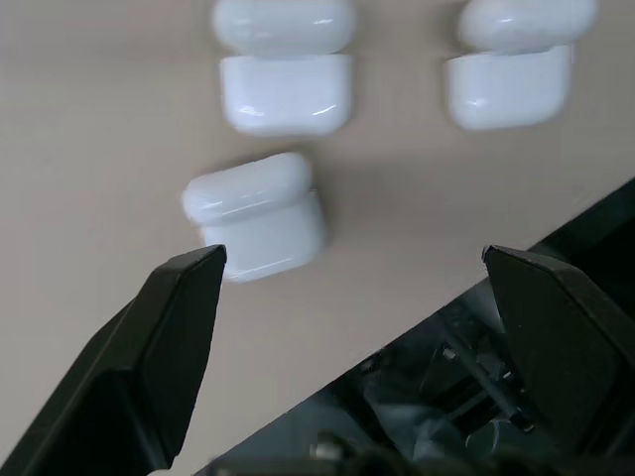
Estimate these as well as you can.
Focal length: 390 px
farther from camera (the point at <524, 349> vs the point at <123, 406>) - the point at <524, 349>
distance camera to the point at <508, 267> - 9 cm
deeper object, the point at <140, 295> vs the point at <552, 97> - the point at <552, 97>
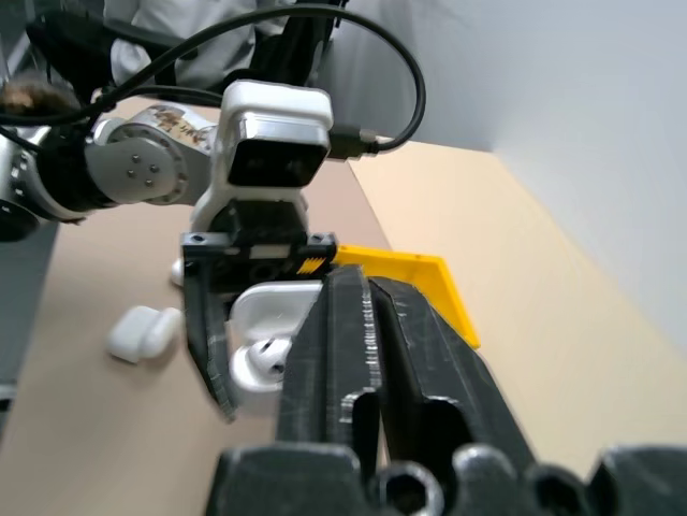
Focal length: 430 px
farther from camera (the point at <210, 146> vs the point at <68, 281>) - the point at <68, 281>
distance camera to the point at <505, 273> - 63 cm
deeper object, the point at <297, 227> vs the point at <428, 331> - the point at <297, 227>
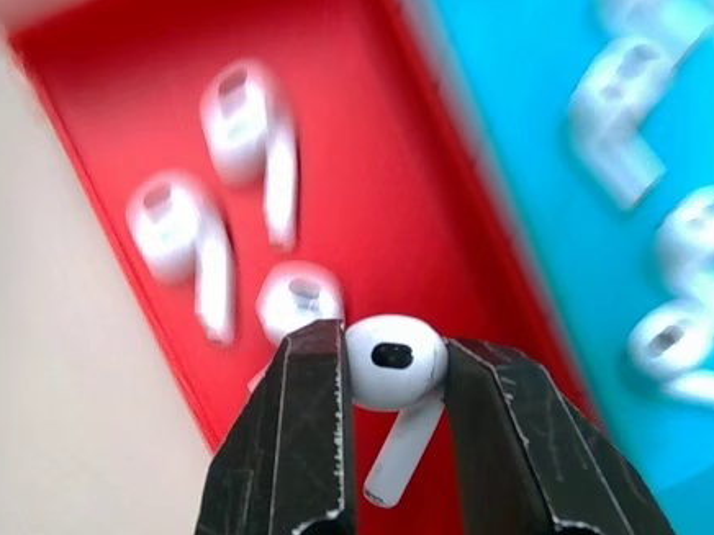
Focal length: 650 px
distance camera to the point at <703, 31> - 15 cm
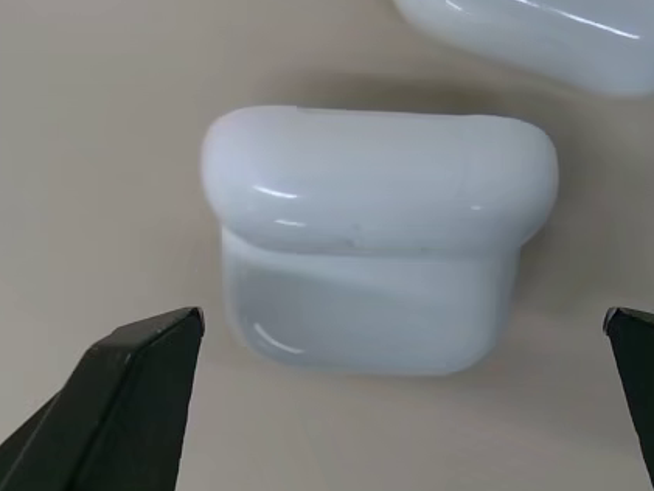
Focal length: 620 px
distance camera to the point at <619, 167> - 10 cm
